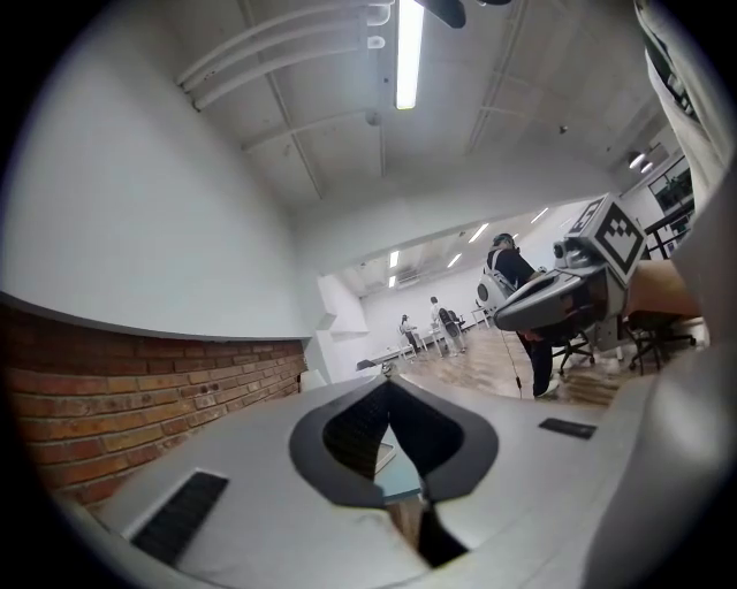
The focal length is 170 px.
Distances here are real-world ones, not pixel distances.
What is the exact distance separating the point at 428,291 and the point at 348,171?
11.717 feet

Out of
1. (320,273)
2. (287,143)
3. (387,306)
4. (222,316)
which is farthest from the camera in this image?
(387,306)

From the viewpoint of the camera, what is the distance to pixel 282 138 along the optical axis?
3.822 feet

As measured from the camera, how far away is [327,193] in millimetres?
2057

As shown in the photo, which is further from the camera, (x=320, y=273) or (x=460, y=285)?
(x=460, y=285)

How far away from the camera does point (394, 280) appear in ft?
14.90

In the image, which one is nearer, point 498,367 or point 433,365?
point 498,367

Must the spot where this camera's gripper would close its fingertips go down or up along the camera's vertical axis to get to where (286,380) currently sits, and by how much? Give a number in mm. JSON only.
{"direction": "down", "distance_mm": 631}

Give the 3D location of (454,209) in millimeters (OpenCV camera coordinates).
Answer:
(937, -980, 1911)

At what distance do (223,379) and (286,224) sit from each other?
1.73 meters

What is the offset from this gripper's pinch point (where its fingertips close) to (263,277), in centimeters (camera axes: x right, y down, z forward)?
(-83.0, -14.1, 100.7)

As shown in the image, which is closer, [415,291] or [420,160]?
[420,160]

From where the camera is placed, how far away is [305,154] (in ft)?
4.87

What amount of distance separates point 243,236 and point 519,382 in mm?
2812

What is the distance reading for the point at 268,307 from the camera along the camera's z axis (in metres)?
1.08

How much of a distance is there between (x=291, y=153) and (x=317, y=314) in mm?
1635

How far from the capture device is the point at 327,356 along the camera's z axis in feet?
5.38

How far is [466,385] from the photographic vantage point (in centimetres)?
205.2

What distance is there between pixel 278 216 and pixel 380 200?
1203 millimetres

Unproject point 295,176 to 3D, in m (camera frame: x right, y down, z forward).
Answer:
(-0.898, -1.246, 1.599)

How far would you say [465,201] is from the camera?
6.312ft

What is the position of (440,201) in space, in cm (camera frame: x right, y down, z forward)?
(77.8, -109.1, 194.3)

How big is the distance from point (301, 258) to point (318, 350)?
39.96 inches

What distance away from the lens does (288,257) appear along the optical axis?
1670mm

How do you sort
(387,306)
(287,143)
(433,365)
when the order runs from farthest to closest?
(387,306) → (433,365) → (287,143)

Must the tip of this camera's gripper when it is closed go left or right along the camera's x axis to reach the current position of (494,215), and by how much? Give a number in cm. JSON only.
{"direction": "right", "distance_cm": 147.5}

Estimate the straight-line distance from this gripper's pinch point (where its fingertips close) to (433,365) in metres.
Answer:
4.03
